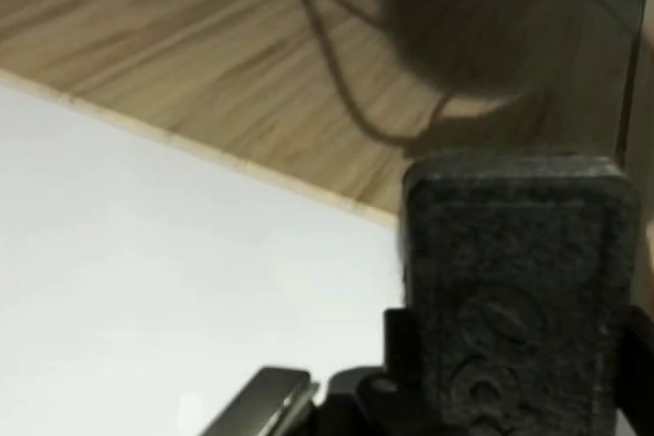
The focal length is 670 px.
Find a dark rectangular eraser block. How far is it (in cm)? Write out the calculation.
Position in the image: (519, 266)
Endpoints: (418, 322), (622, 322)
Span in the image = 622 − 418 = 204 px
True span ≈ 4.8 cm
Distance from the camera = focal length × true span ÷ span in the image = 670 × 4.8 ÷ 204 = 15.8 cm
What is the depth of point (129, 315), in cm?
37.9
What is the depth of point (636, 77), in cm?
83.8
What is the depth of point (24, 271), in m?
0.387
